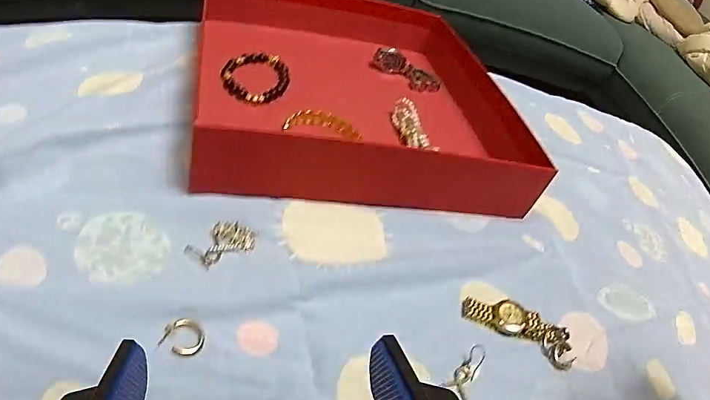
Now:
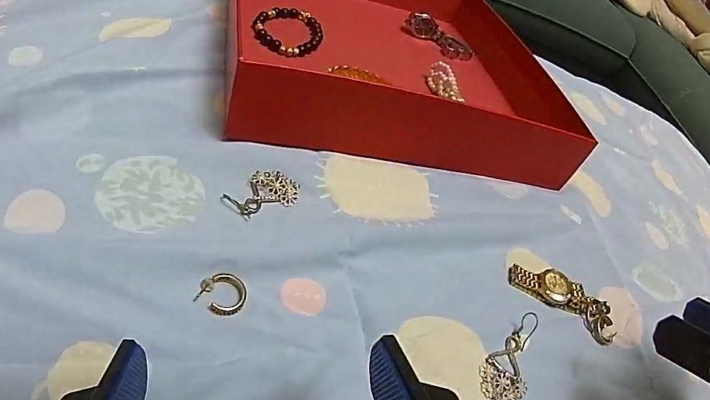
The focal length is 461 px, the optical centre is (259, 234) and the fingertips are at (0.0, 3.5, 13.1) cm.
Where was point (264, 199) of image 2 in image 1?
[223, 249]
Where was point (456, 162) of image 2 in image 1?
[415, 199]
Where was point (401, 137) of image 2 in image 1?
[358, 181]
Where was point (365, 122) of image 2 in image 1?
[322, 169]
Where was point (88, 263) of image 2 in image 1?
[67, 312]
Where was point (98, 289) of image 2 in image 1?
[76, 334]
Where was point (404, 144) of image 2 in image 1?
[361, 187]
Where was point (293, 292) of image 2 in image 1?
[249, 334]
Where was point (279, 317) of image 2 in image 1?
[234, 357]
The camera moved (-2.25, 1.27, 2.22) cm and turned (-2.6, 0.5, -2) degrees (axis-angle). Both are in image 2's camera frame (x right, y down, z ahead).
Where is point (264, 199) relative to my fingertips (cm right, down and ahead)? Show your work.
In image 1: (223, 249)
Lens distortion: small
Without the rotation = (223, 249) rotated by (2.6, -0.5, 2) degrees = (219, 227)
Parallax in x = 219 − 264 = -45 px
Pixels from centre = 219 − 259 = -40 px
Depth = (focal length × move right − pixels from centre × move ahead) ÷ parallax = (461 × (-2.25) − (-40) × 2.22) ÷ (-45) = (-1037.25 − (-88.8)) ÷ (-45) = -948.45 ÷ (-45) = 21.1 cm
Right of the camera = (x − centre x) × depth ÷ focal length = (264 − 259) × 21.1 ÷ 461 = 0.2 cm
Down from the camera = (y − centre y) × depth ÷ focal length = (199 − 234) × 21.1 ÷ 461 = -1.6 cm
From the fingertips = (right, down, depth) − fingertips = (0.2, -1.6, 21.1) − (0.0, 3.5, 13.1) = (0.2, -5.1, 8.0) cm
Between the fingers? no
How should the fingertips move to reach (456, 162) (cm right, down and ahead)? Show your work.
In image 1: (415, 199)
Lens distortion: too large to triangulate
Estimated depth ≈ 25.2 cm
Right of the camera ≈ 11.6 cm
Down from the camera ≈ -4.3 cm
From the fingertips = (right, down, depth) − fingertips = (11.6, -4.3, 25.2) − (0.0, 3.5, 13.1) = (11.6, -7.8, 12.1) cm
Between the fingers? no
